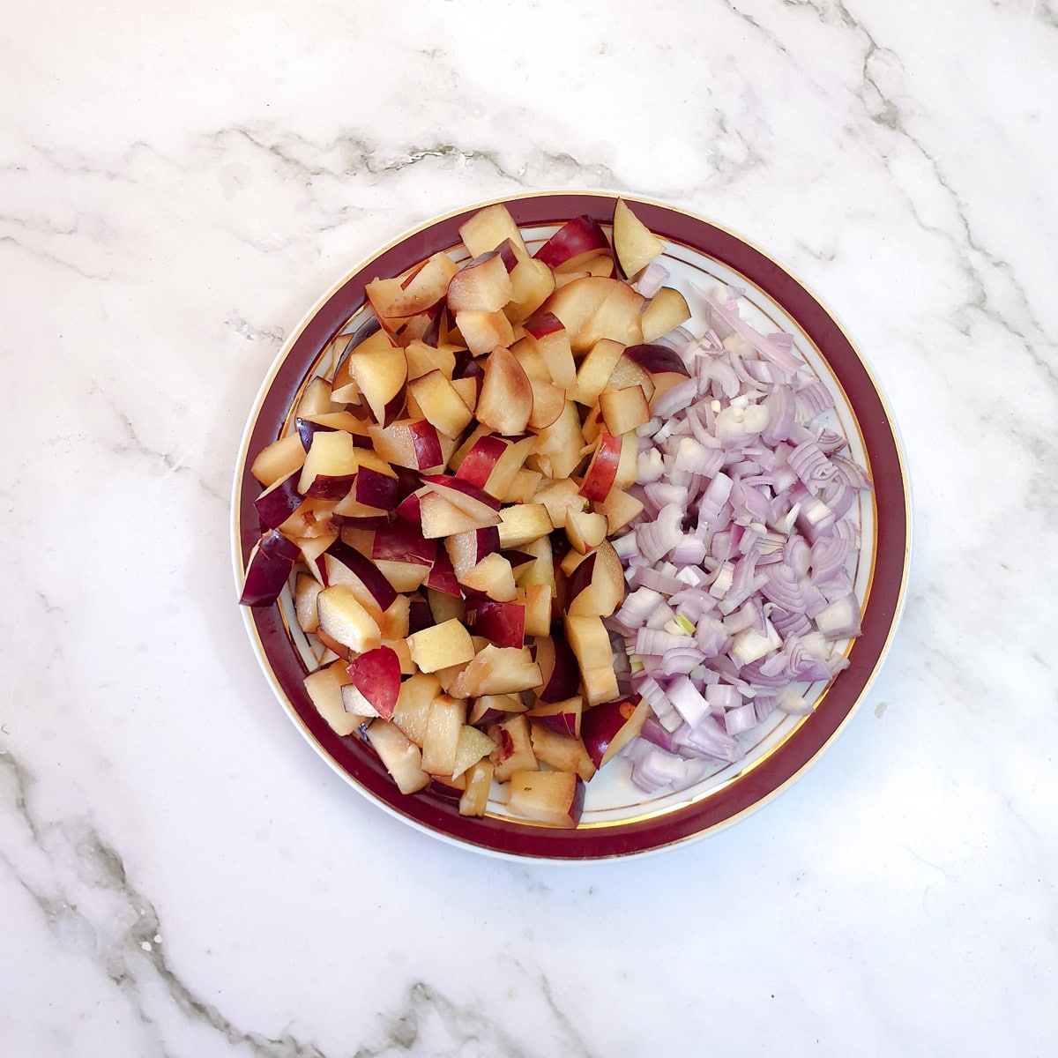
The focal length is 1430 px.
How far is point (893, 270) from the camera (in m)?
0.480
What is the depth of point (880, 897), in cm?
45.5
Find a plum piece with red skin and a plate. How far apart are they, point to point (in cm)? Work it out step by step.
Plum piece with red skin: at (376, 679), depth: about 40.7 cm
Plate: at (608, 789), depth: about 43.1 cm
Difference across the image: about 7.6 cm
Depth difference = 43.1 - 40.7 = 2.4 cm
Straight-line distance = sqrt(difference across the image^2 + depth difference^2) = sqrt(7.6^2 + 2.4^2) = 8.0 cm
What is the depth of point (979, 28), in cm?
49.5
